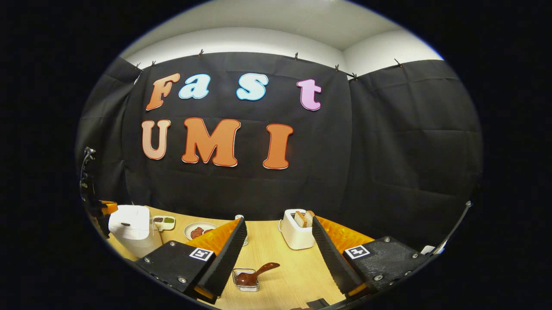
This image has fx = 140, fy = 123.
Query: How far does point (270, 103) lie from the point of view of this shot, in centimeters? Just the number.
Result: 77
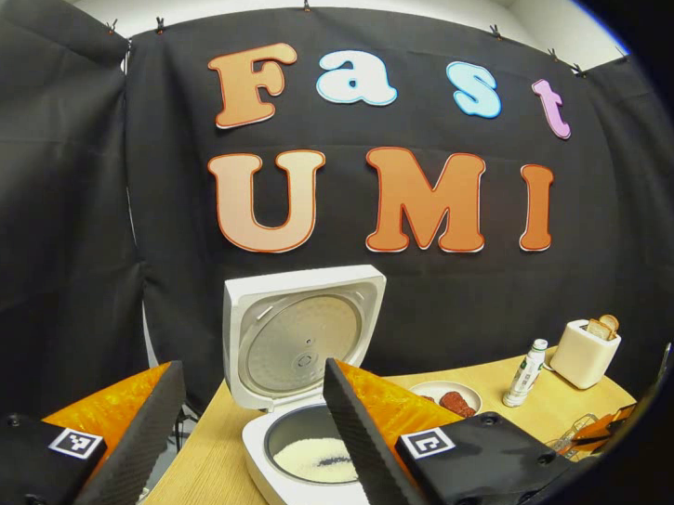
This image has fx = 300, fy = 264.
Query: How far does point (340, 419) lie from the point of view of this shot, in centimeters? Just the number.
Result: 12
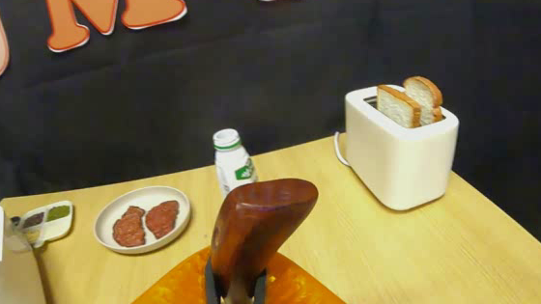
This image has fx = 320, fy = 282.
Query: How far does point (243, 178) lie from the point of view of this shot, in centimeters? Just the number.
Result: 45
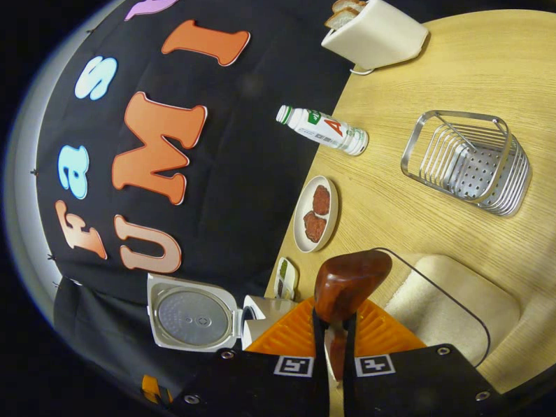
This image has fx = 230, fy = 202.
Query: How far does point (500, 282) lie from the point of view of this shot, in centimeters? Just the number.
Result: 12
